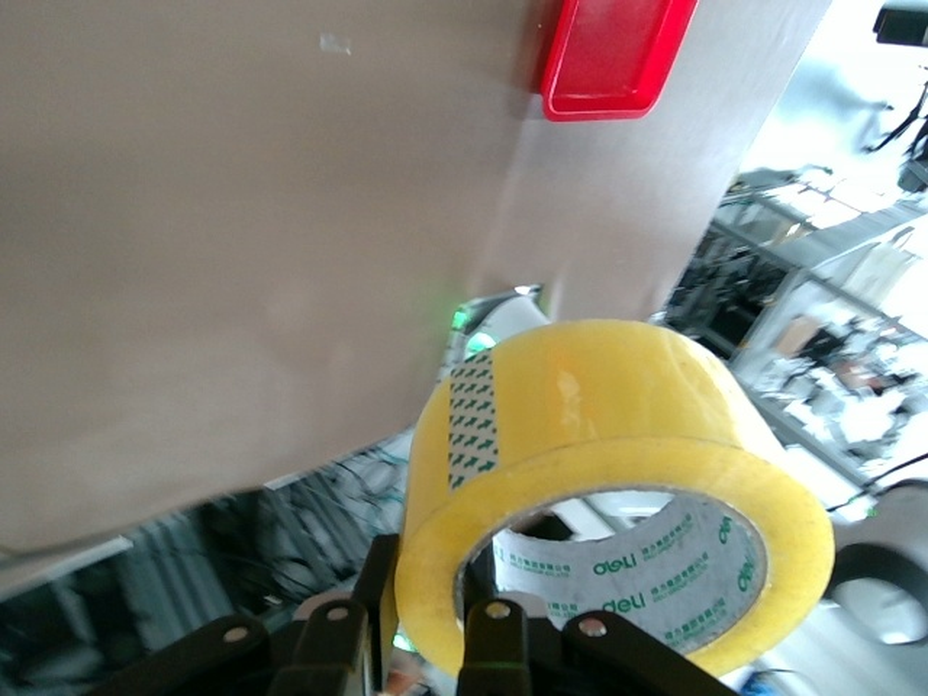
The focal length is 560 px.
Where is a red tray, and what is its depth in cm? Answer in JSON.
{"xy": [614, 51], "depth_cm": 77.8}
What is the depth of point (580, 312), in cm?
122.8
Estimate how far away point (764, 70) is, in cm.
110.2
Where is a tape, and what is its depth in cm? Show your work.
Location: (585, 406)
Edge pixels: (408, 495), (814, 498)
Apparent size = sqrt((814 - 408)^2 + (498 - 495)^2) = 406 px
Physical size: about 9.1 cm
Depth = focal length * physical size / apparent size = 560 * 9.1 / 406 = 12.6 cm
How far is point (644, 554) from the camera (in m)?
0.18
